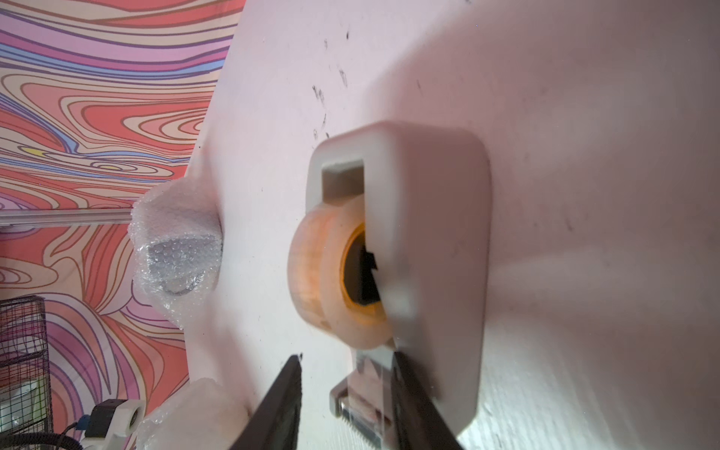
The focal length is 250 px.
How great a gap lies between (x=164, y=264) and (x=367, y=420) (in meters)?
0.330

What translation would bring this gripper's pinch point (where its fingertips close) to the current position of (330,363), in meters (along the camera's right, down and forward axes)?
(-0.015, 0.047, 0.095)

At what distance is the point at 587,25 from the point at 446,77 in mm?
45

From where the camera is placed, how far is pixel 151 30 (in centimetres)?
30.6

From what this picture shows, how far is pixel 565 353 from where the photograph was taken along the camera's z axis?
86 millimetres

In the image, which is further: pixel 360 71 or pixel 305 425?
pixel 305 425

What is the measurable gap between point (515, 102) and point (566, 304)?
0.068 metres

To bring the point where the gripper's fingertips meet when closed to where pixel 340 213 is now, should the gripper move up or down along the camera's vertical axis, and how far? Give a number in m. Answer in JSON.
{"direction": "up", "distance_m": 0.054}

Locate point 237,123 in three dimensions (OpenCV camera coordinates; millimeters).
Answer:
(-141, -119, 315)

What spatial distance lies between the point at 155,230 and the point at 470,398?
360 mm

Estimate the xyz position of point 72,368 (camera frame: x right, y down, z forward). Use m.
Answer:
(-0.712, 0.344, 0.647)

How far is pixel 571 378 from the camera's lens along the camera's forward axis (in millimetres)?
85

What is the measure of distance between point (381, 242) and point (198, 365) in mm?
685

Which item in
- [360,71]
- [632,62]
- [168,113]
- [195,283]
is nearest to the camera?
[632,62]

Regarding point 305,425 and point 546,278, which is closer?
point 546,278

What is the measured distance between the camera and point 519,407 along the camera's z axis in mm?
97

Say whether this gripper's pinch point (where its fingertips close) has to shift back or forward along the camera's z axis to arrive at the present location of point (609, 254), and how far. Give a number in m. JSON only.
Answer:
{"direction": "back", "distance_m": 0.019}

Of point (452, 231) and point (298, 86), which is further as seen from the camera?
point (298, 86)

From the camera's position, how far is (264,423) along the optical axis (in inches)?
2.53

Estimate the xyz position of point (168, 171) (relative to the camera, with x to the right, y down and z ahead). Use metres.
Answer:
(-0.441, -0.121, 0.615)

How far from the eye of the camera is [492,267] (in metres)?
0.100

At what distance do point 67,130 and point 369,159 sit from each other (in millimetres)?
615

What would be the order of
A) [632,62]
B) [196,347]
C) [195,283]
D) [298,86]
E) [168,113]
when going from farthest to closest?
[196,347] > [168,113] > [195,283] > [298,86] > [632,62]

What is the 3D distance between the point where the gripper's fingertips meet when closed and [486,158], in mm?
91

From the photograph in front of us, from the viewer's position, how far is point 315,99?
18.9 centimetres

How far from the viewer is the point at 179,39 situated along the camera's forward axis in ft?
1.056

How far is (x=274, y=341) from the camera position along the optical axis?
0.863 feet
